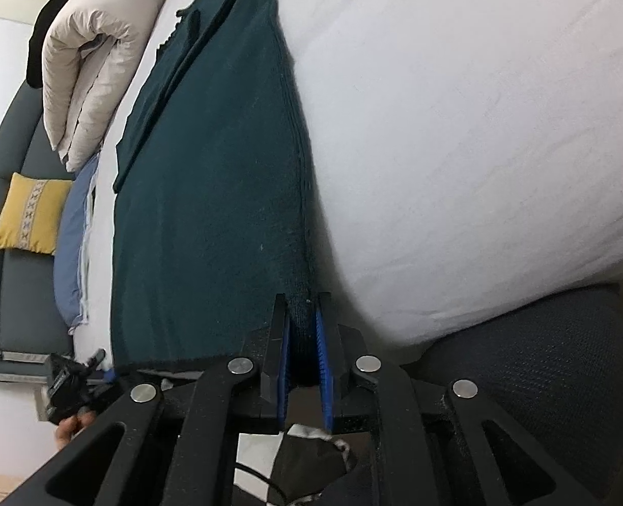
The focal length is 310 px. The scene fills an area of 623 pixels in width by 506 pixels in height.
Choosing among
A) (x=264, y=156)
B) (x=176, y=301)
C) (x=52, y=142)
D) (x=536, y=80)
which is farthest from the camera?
(x=52, y=142)

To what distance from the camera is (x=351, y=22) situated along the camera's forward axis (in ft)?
0.454

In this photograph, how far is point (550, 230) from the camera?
7.7 centimetres

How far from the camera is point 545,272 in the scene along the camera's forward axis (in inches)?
3.20

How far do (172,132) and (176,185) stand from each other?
0.088 metres

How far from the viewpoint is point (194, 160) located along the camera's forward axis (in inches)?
9.49

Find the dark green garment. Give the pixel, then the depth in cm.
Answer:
(211, 202), 20.8 cm

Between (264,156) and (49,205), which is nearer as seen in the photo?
(264,156)

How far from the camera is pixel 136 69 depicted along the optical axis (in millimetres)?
741

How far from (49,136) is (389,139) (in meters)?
1.533

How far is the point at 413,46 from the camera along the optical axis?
0.112 metres

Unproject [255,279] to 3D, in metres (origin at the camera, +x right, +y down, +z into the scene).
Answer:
(-0.029, 0.014, 0.161)

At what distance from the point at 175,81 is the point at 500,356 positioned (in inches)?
16.15

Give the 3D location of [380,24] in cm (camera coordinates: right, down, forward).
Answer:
(3.7, -11.4, 12.4)

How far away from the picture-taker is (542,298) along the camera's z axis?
3.42 inches

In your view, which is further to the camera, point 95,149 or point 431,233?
point 95,149

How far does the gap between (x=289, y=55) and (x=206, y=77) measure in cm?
12.2

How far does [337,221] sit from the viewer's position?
0.136 meters

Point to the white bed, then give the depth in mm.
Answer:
(486,126), 91 mm
